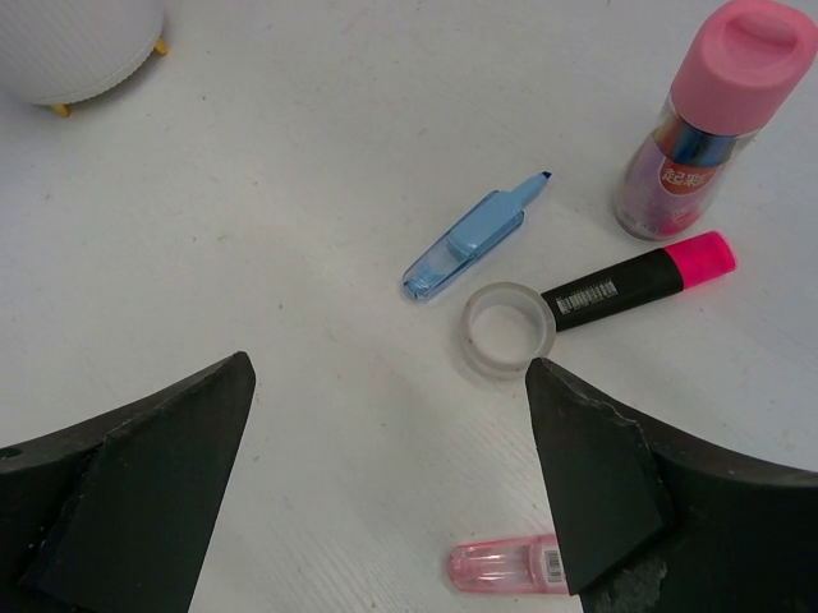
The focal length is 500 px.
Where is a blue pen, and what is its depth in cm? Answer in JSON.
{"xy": [495, 216], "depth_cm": 29.6}
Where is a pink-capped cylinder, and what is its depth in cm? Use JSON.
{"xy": [754, 47], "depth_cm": 18.3}
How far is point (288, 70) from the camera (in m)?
0.375
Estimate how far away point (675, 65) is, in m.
0.338
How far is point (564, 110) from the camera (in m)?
0.335
